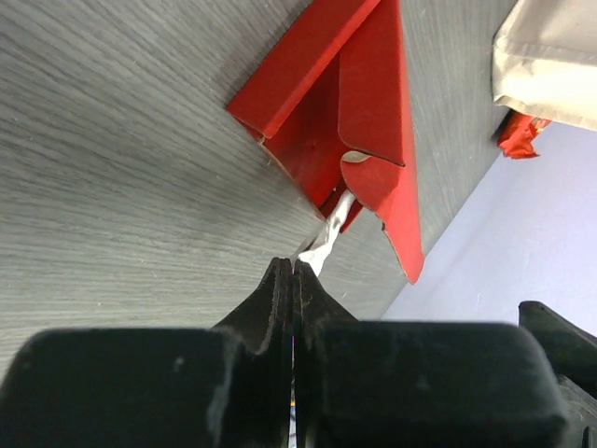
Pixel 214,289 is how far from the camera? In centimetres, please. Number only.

21.9

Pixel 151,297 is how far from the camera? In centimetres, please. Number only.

18.0

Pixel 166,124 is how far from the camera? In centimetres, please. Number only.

13.2

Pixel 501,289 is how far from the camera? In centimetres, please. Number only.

71.3

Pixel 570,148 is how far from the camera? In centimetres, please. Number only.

70.3

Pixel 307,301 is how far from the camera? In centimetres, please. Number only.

9.9

